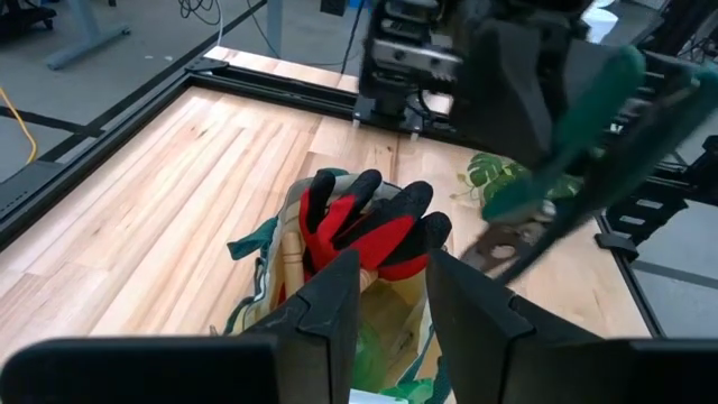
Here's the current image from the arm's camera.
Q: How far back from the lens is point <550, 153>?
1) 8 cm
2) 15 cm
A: 2
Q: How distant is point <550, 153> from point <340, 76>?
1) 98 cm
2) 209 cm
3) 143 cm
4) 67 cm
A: 4
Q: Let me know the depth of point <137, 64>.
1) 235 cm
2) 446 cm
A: 1
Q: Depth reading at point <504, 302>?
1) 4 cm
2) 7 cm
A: 2
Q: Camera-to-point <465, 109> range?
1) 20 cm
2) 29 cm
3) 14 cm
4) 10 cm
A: 1
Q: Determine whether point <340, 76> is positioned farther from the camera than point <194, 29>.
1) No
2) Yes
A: 1
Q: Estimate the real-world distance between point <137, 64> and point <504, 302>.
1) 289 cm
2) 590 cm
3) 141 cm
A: 1
